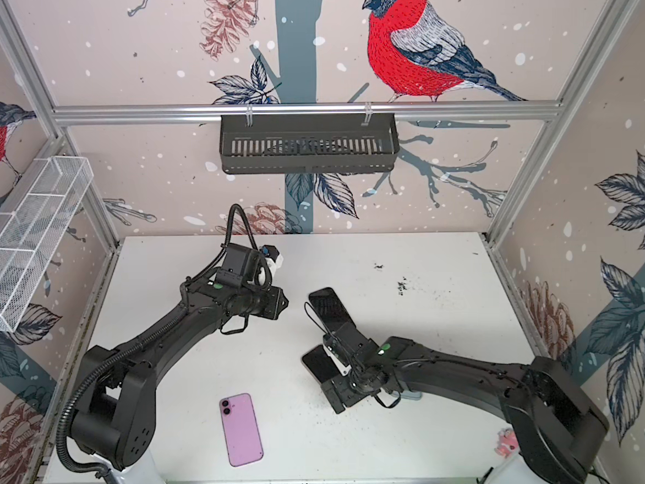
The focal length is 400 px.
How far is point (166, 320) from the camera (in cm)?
56.6
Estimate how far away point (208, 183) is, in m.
1.128
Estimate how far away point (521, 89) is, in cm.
91.8
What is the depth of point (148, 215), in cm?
121.2
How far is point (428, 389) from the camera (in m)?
0.583
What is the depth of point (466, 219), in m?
1.223
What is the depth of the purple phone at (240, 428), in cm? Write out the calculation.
Endpoints: (233, 392), (247, 464)
True size ≈ 15.2 cm
Apparent size = √((247 - 233)² + (464 - 392)²) = 73 px
Depth = focal length × true size / apparent size = 400 × 15.2 / 73 = 83.3 cm
